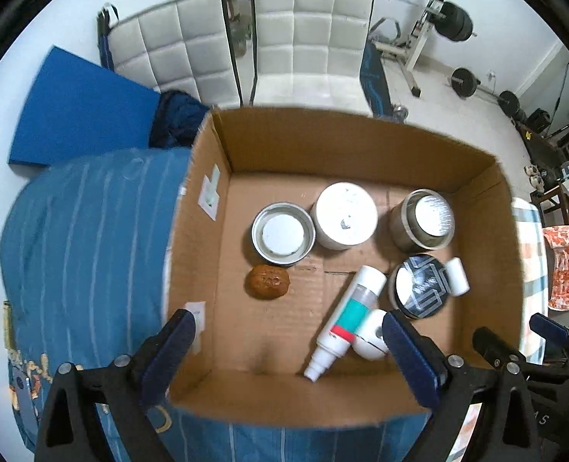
Prompt: Between the surface at (x=347, y=307) and the surface at (x=372, y=263), what's the distance? Report lengths in millimeters.
Response: The distance is about 70 mm.

Prompt: Looking at this photo, is the surface at (x=386, y=112) or the surface at (x=291, y=417) farther from where the picture was taken?
Response: Farther: the surface at (x=386, y=112)

Prompt: please estimate depth for the surface at (x=170, y=427)
Report lengths in millimeters.
Response: Roughly 198 mm.

Prompt: Is the surface at (x=347, y=307) or the surface at (x=200, y=409) the nearer one?
Response: The surface at (x=200, y=409) is nearer the lens.

Prompt: Could you tell me how far apart the surface at (x=366, y=250) and the surface at (x=386, y=112) really are? Report lengths in millimeters.
Response: Around 1155 mm, point to point.

Prompt: Camera distance of the surface at (x=372, y=263)? Report lengths in millimeters.
Response: Maybe 264 mm.

Prompt: For this image, determine the depth of the surface at (x=366, y=250). Report lengths in millimeters.
Response: Roughly 268 mm from the viewpoint.

